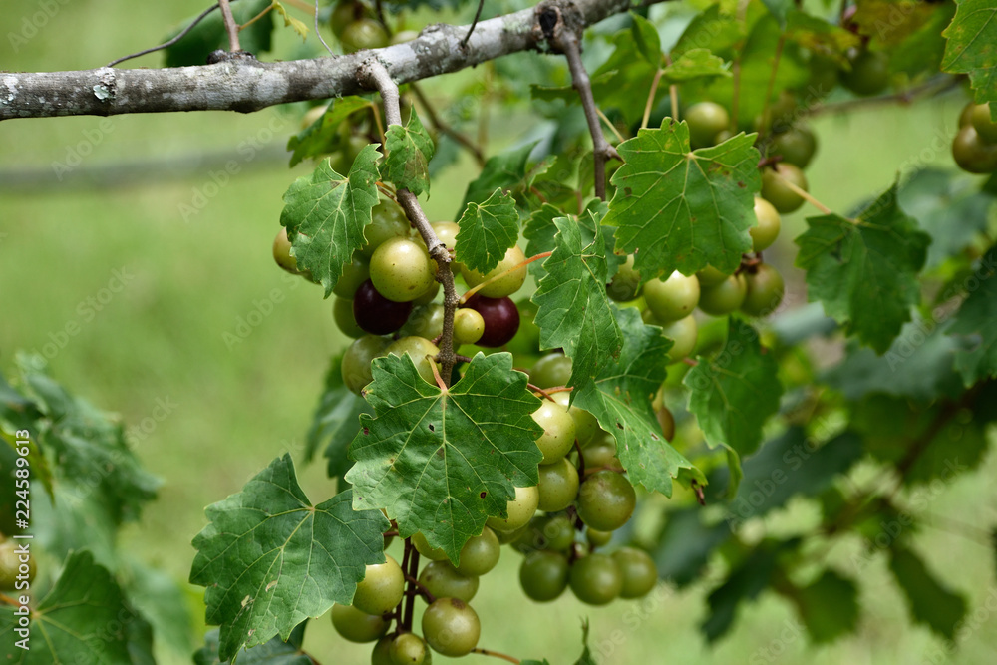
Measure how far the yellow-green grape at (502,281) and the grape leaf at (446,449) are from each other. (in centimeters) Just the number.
6.6
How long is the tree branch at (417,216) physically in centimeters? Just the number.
11.5
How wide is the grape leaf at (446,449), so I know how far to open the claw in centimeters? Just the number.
6.9
